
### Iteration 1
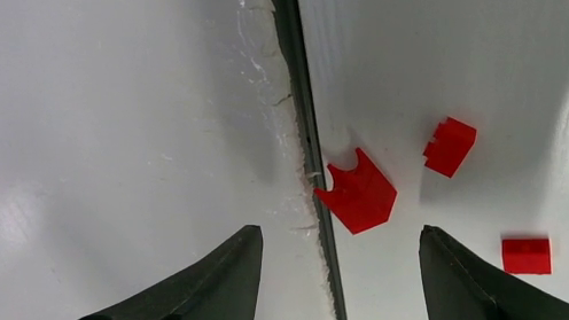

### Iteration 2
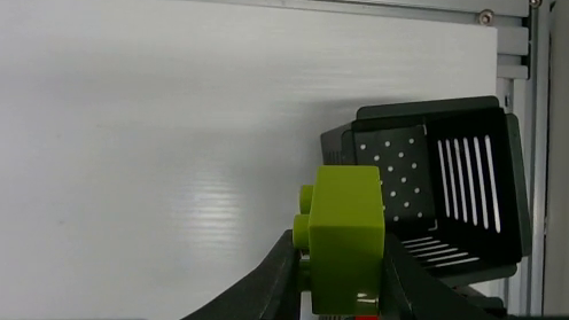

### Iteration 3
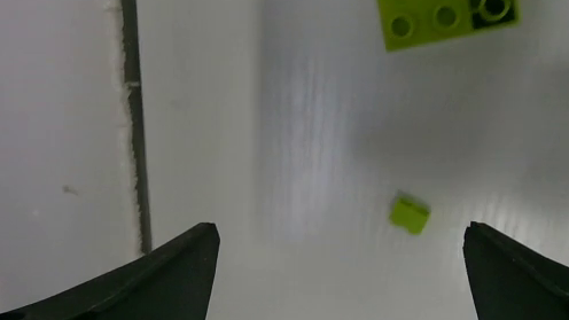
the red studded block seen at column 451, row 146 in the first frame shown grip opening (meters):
0.01
